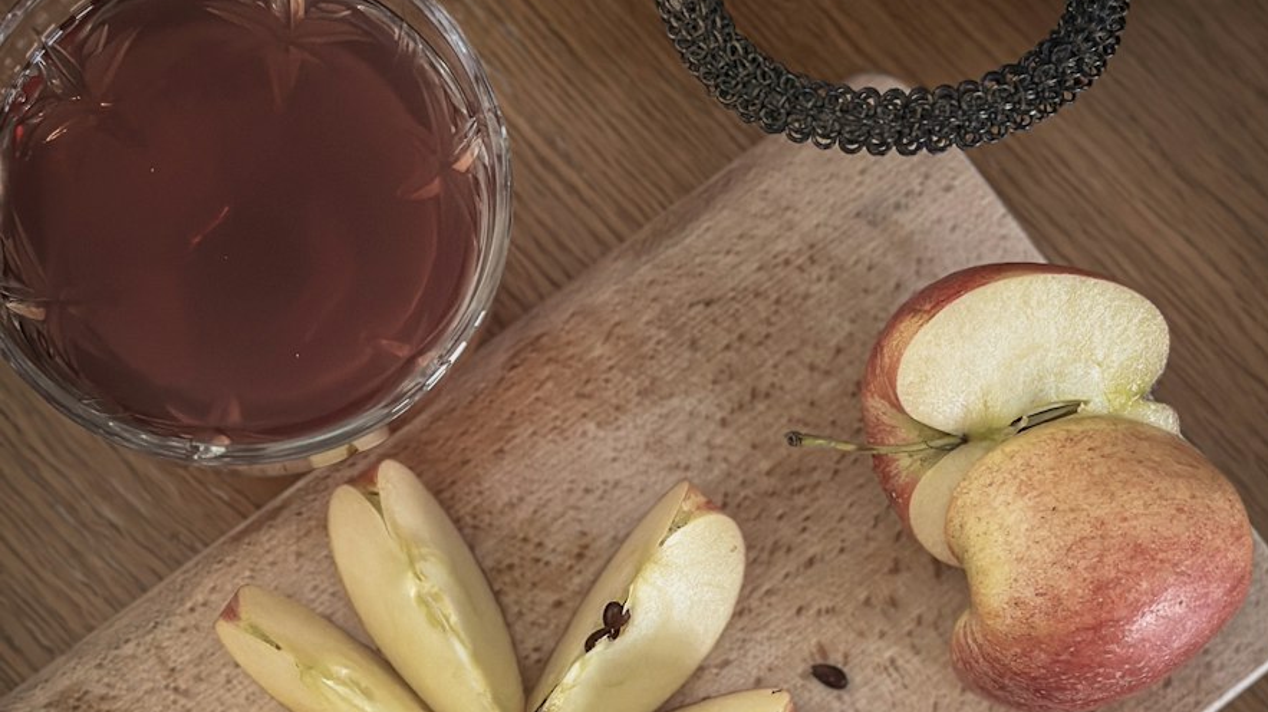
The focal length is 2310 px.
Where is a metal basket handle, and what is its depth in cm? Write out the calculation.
Location: (902, 105)
Endpoints: (695, 71), (1113, 48)
Span in pixels = sqrt((1113 - 695)**2 + (71 - 48)**2) = 419 px
True span ~ 8.6 cm
Depth = focal length * true span / span in pixels = 2310 * 8.6 / 419 = 47.4 cm
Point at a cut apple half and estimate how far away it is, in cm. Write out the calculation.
Location: (1000, 373)
Endpoints: (870, 442), (1149, 300)
Span in pixels = sqrt((1149 - 870)**2 + (442 - 300)**2) = 313 px
True span ~ 6.5 cm
Depth = focal length * true span / span in pixels = 2310 * 6.5 / 313 = 48.0 cm
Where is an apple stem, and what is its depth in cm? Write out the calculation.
Location: (860, 448)
Endpoints: (784, 438), (965, 444)
Span in pixels = sqrt((965 - 784)**2 + (444 - 438)**2) = 181 px
True span ~ 3.9 cm
Depth = focal length * true span / span in pixels = 2310 * 3.9 / 181 = 49.8 cm
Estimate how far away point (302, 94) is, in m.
0.465
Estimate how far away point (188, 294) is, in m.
0.457
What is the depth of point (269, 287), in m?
0.457
